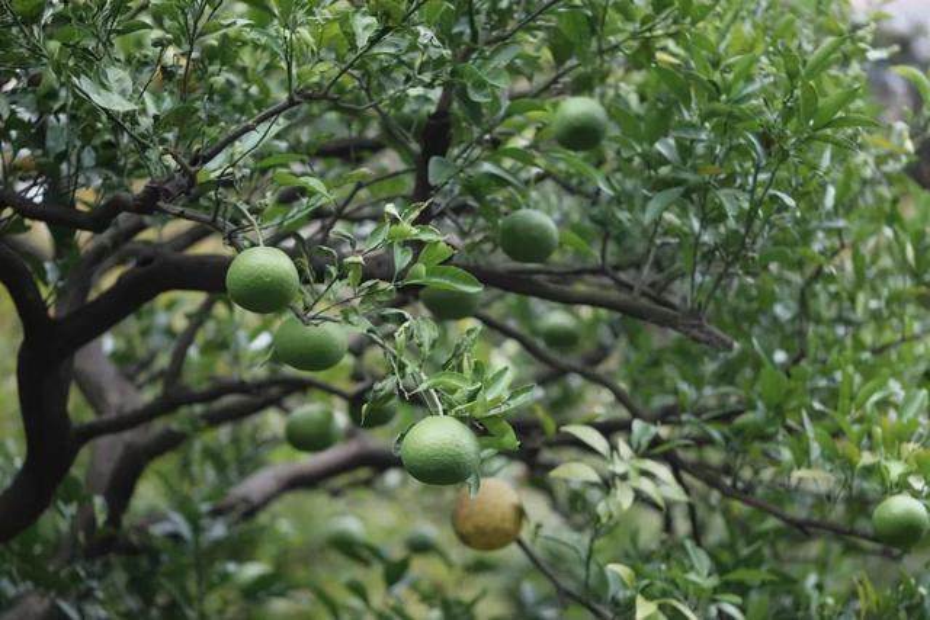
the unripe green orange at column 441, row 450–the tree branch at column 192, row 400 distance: 0.7 m
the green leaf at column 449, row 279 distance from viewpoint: 1.5 m
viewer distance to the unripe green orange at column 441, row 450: 1.4 m
